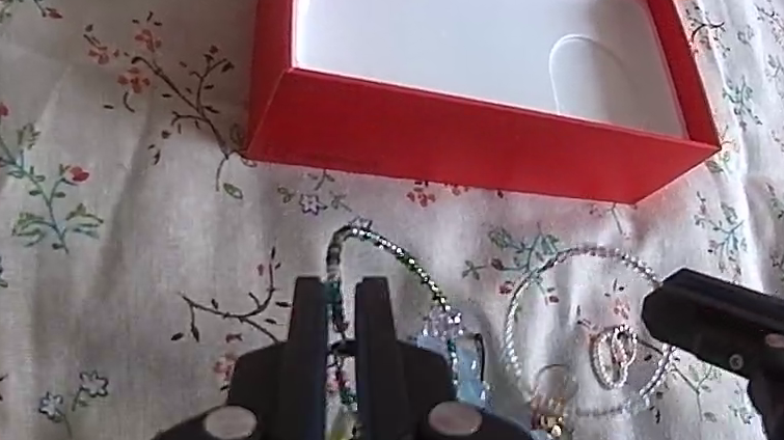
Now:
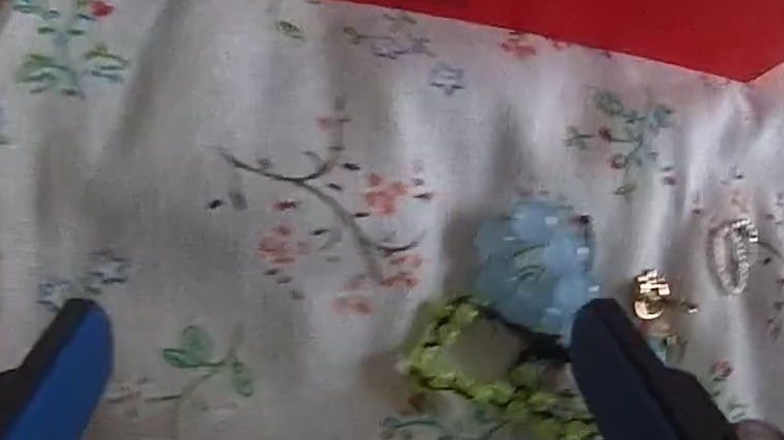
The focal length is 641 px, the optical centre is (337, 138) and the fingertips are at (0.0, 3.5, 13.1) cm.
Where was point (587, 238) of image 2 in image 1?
[480, 352]
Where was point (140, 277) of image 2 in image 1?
[119, 393]
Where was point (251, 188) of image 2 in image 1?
[204, 324]
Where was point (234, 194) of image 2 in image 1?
[191, 329]
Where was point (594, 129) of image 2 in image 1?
[487, 260]
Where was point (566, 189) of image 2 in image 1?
[462, 312]
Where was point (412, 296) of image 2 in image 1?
[335, 403]
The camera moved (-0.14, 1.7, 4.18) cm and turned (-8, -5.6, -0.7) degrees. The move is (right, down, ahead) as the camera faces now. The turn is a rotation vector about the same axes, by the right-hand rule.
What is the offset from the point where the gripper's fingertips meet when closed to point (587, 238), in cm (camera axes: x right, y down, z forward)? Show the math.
Same point in image 1: (480, 352)
Lens distortion: too large to triangulate
Depth by eye ~ 17.1 cm
Right of the camera ~ 7.1 cm
Down from the camera ~ 2.9 cm
From the fingertips = (right, down, depth) - fingertips = (7.1, 2.9, 17.1) - (0.0, 3.5, 13.1) = (7.1, -0.6, 4.0) cm
Would closing now pinch that exact spot? no
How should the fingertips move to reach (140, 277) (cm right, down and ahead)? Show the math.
Same point in image 1: (119, 393)
Lens distortion: too large to triangulate
Depth by eye ~ 14.1 cm
Right of the camera ~ -4.6 cm
Down from the camera ~ 3.2 cm
From the fingertips = (right, down, depth) - fingertips = (-4.6, 3.2, 14.1) - (0.0, 3.5, 13.1) = (-4.6, -0.3, 1.0) cm
Would closing now pinch that exact spot? maybe
